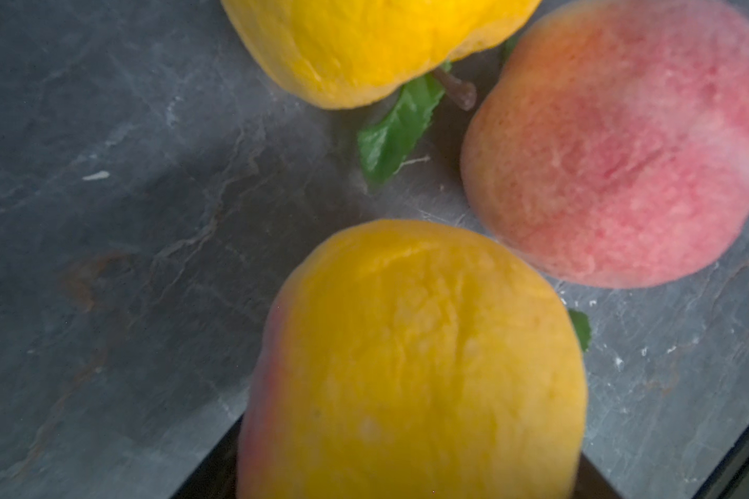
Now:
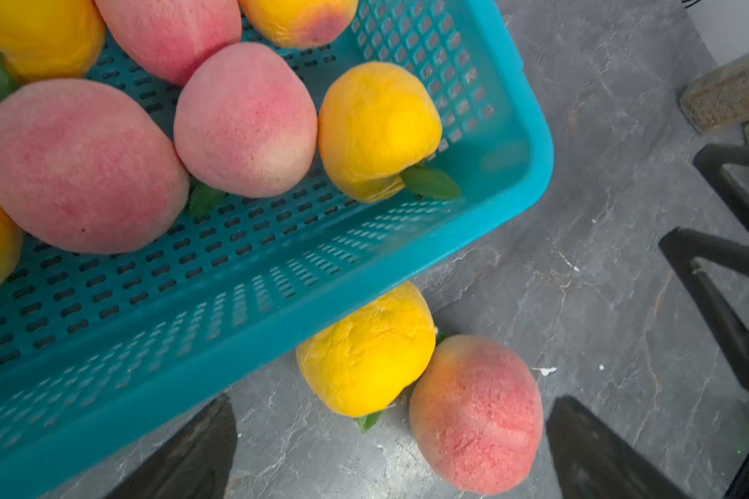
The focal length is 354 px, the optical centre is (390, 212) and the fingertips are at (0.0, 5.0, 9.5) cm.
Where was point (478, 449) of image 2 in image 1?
[671, 174]
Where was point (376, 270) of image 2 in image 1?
out of view
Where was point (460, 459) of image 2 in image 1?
[619, 198]
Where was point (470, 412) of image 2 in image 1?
[655, 91]
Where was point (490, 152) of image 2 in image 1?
out of view
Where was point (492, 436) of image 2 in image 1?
[706, 147]
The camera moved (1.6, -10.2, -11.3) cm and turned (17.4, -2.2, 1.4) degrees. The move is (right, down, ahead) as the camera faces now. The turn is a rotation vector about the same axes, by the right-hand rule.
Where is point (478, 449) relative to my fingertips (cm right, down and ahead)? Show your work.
Match in image 1: (671, 174)
Lens distortion: small
Corrected for the turn = (671, 174) rotated by (-17.4, 2.2, -1.4) degrees = (697, 276)
Parallax in x = 697 - 478 = 219 px
Pixels from centre = 697 - 390 = 307 px
Depth = (focal length * move right - pixels from centre * move ahead) / parallax = (354 * 1.6 - 307 * (-11.3)) / 219 = (566.4 - (-3469.1)) / 219 = 4035.5 / 219 = 18.4 cm
Right of the camera: about 4.5 cm
Down from the camera: about 11.6 cm
Offset = (right, down, depth) - fingertips = (4.5, 11.6, 18.4) - (0.0, 5.0, 9.5) = (4.5, 6.6, 8.9) cm
Would closing now pinch that exact spot? no
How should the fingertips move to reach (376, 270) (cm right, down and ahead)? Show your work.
Match in image 1: out of view, so can't triangulate
Depth by eye: about 14.4 cm
Right of the camera: about -0.6 cm
Down from the camera: about 2.2 cm
Offset = (right, down, depth) - fingertips = (-0.6, 2.2, 14.4) - (0.0, 5.0, 9.5) = (-0.6, -2.8, 4.9) cm
Would closing now pinch that exact spot? no
